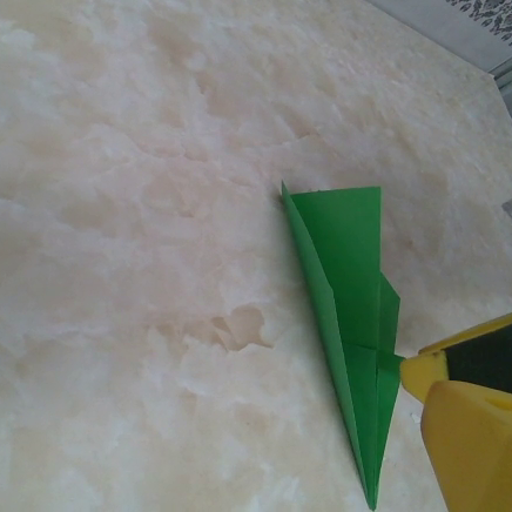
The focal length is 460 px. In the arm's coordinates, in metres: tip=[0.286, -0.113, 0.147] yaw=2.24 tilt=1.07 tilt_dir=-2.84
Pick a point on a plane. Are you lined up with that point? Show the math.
Plane: at (349, 289)
Where the gripper would land if lowered vertically: (18, 445)
Error right in the picture ~ 0.182 m
Error up in the picture ~ 0.097 m
Picture right, in the arm's axes = (cos(yaw), sin(yaw)) = (cos(2.24), sin(2.24)) = (-0.620, 0.784)
Picture up, in the arm's axes = (-sin(yaw), cos(yaw)) = (-0.784, -0.620)
Move = error right * picture right + error up * picture up = 0.182 * (-0.620, 0.784) + 0.097 * (-0.784, -0.620) = (-0.189, 0.083) m
Target = tip + move = (0.286, -0.113) + (-0.189, 0.083) = (0.097, -0.030) m
Distance to move = sqrt((-0.189)**2 + 0.083**2) = 0.206 m
Lined up (within 0.02 m)? 0.206 >= 0.02, so no
